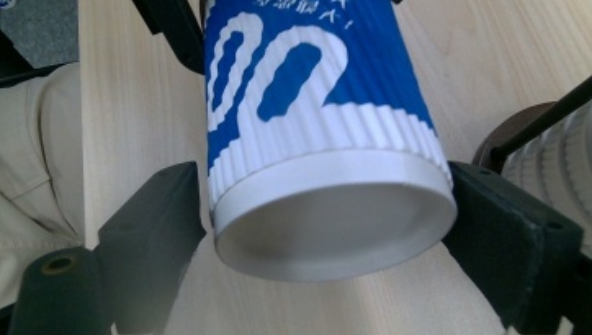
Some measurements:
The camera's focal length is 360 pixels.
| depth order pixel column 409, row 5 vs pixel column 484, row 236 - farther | pixel column 409, row 5 |
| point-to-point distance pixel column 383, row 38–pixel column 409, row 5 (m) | 0.19 |
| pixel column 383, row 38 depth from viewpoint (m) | 0.07 |
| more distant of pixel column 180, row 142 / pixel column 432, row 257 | pixel column 180, row 142 |
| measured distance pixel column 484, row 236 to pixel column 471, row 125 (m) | 0.13 |
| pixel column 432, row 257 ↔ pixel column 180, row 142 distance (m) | 0.16 |
